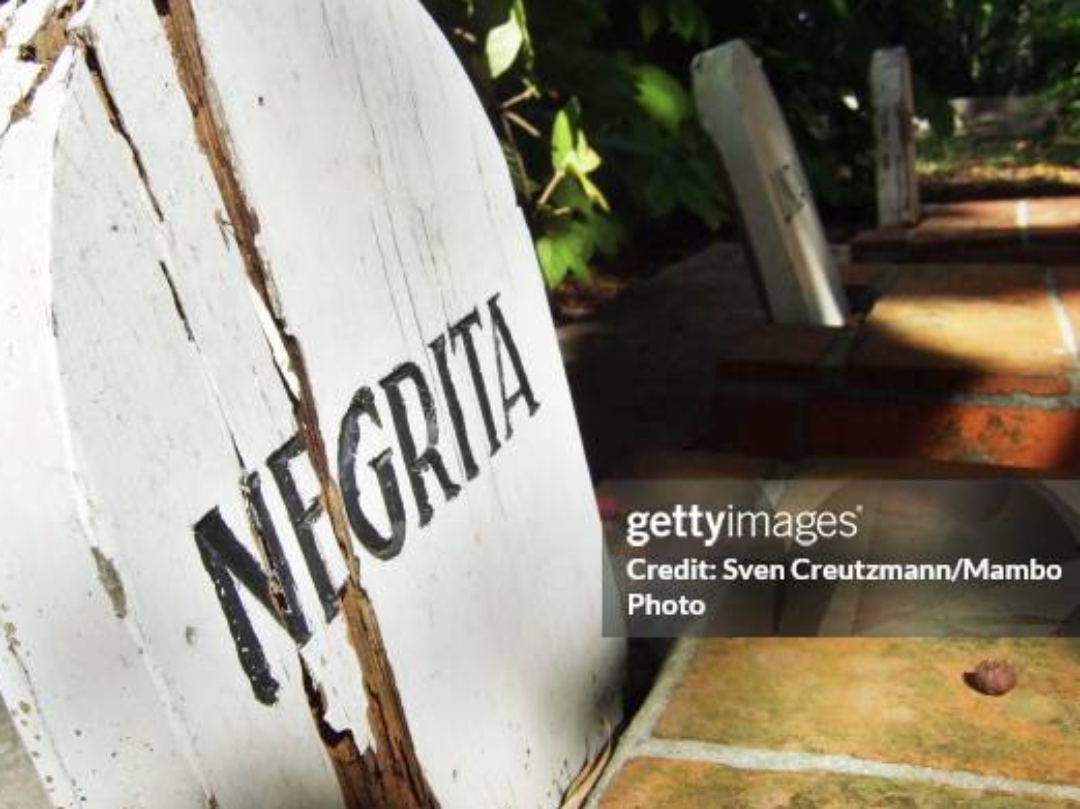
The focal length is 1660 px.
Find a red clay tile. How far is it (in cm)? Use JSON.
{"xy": [963, 334], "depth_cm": 216.3}
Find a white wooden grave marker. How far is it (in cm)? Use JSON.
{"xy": [768, 187], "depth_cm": 241.0}
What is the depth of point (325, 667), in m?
1.368
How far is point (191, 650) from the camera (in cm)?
128.3
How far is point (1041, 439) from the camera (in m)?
2.004
